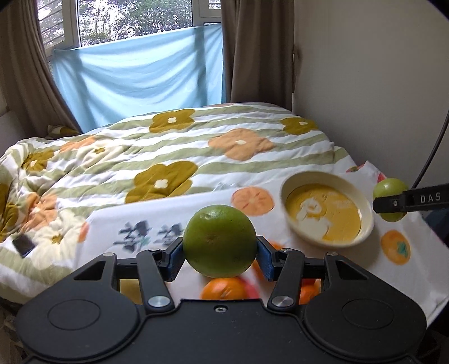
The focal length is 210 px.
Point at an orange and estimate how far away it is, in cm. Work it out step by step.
Pixel: (254, 201)
Opposite edges: (231, 201), (273, 201)
Size in pixels = 273 − 231 = 42 px
Real size ≈ 8.6 cm
Depth = focal length × real size / size in pixels = 210 × 8.6 / 42 = 43.0 cm
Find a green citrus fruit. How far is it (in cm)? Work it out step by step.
Pixel: (220, 239)
Opposite edges: (182, 241), (256, 241)
Size in pixels = 256 − 182 = 74 px
Real size ≈ 4.7 cm
Depth = focal length × real size / size in pixels = 210 × 4.7 / 74 = 13.3 cm
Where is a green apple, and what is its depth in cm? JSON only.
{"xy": [390, 186], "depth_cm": 18.6}
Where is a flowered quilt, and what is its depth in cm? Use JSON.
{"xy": [187, 151], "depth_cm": 90.3}
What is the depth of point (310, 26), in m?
0.93
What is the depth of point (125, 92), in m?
1.33
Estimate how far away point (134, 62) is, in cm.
120.7
